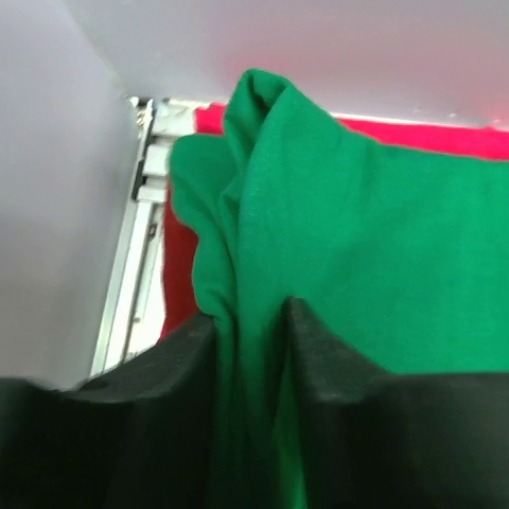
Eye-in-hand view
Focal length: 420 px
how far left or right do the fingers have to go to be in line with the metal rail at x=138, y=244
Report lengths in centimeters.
8.0 centimeters to the left
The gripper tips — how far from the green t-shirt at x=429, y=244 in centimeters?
Around 9.2 centimeters
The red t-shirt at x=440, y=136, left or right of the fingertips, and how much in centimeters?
10.0 centimeters to the right
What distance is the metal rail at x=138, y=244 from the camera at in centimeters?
Around 26.3 centimeters
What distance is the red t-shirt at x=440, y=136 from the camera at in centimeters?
Around 23.0 centimeters
